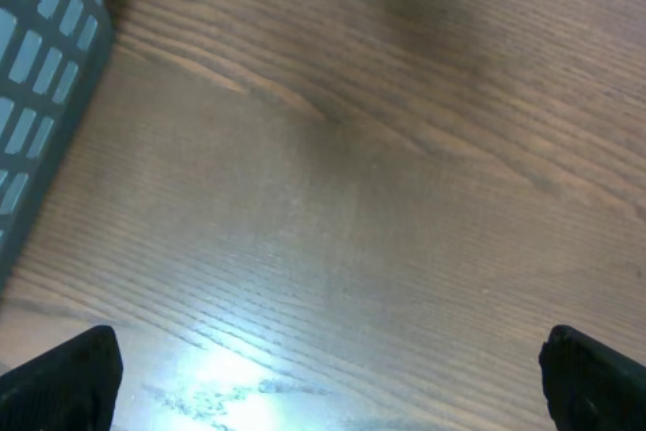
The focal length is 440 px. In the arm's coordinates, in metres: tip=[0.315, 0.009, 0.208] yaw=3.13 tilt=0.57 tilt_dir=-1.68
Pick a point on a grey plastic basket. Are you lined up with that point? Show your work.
Grey plastic basket: at (3, 34)
Where the gripper would land: (305, 276)
Offset right in the image ≈ -0.141 m
Offset up in the image ≈ 0.116 m
Image right, in the arm's axes = (cos(yaw), sin(yaw)) = (cos(3.13), sin(3.13)) = (-1.000, 0.012)
Image up, in the arm's axes = (-sin(yaw), cos(yaw)) = (-0.012, -1.000)
Move = offset right × image right + offset up × image up = -0.141 × (-1.000, 0.012) + 0.116 × (-0.012, -1.000) = (0.140, -0.118) m
Goal = tip + move = (0.315, 0.009) + (0.140, -0.118) = (0.455, -0.109) m
Length of the move = √(0.140² + (-0.118)²) = 0.183 m
Lined up (within 0.02 m)? 0.183 ≥ 0.02, so no
